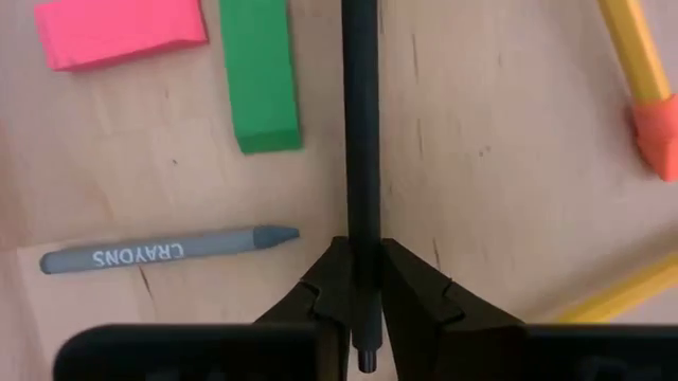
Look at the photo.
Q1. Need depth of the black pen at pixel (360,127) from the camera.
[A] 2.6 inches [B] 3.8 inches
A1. B

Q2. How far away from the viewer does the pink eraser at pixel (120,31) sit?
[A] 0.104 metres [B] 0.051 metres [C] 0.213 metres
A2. A

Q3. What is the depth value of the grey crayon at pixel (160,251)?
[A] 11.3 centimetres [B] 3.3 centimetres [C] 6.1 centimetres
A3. A

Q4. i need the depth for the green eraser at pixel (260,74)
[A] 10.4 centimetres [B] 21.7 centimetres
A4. A

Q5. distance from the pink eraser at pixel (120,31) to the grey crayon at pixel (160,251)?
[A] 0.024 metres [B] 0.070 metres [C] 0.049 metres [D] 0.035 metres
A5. B

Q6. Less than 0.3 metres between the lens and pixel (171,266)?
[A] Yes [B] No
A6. A

